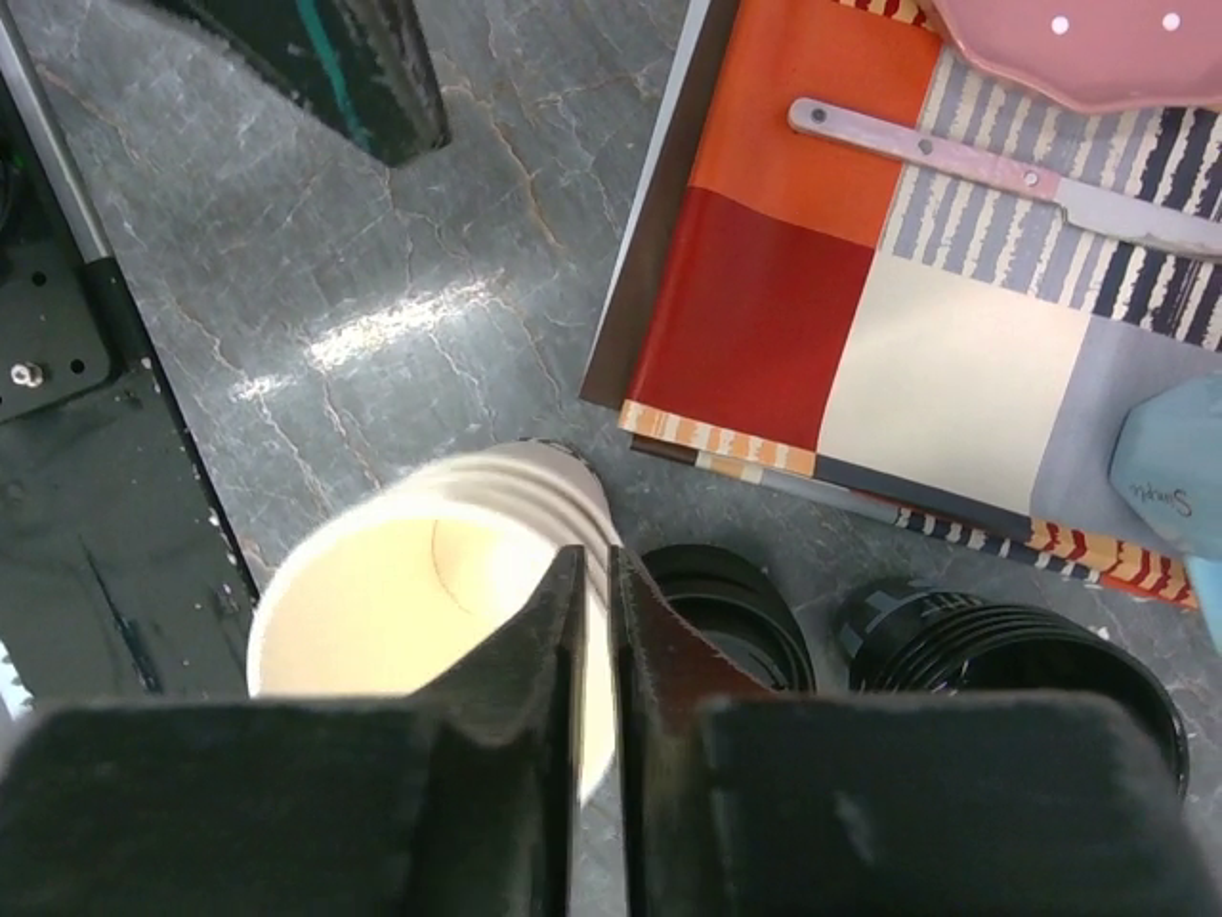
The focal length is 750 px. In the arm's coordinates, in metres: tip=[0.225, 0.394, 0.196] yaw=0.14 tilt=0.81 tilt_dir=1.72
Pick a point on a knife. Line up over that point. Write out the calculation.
Knife: pixel (1114, 214)
Going straight down, the gripper lands at: (606, 485)
Offset right in the image ≈ 0.215 m
Offset up in the image ≈ 0.114 m
Image right, in the arm's axes = (cos(yaw), sin(yaw)) = (cos(0.14), sin(0.14)) = (0.990, 0.140)
Image up, in the arm's axes = (-sin(yaw), cos(yaw)) = (-0.140, 0.990)
Move = offset right × image right + offset up × image up = 0.215 × (0.990, 0.140) + 0.114 × (-0.140, 0.990) = (0.197, 0.143) m
New position = tip + move = (0.225, 0.394) + (0.197, 0.143) = (0.422, 0.537) m
Distance to move = √(0.197² + 0.143²) = 0.243 m
Already lined up (within 0.02 m)? 0.243 ≥ 0.02, so no
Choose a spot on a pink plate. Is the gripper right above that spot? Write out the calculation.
Pink plate: pixel (1100, 56)
Going straight down, the gripper lands at: (606, 485)
Offset right in the image ≈ 0.202 m
Offset up in the image ≈ 0.175 m
Image right, in the arm's axes = (cos(yaw), sin(yaw)) = (cos(0.14), sin(0.14)) = (0.990, 0.140)
Image up, in the arm's axes = (-sin(yaw), cos(yaw)) = (-0.140, 0.990)
Move = offset right × image right + offset up × image up = 0.202 × (0.990, 0.140) + 0.175 × (-0.140, 0.990) = (0.175, 0.202) m
New position = tip + move = (0.225, 0.394) + (0.175, 0.202) = (0.400, 0.596) m
Distance to move = √(0.175² + 0.202²) = 0.267 m
Lined up (within 0.02 m)? 0.267 ≥ 0.02, so no
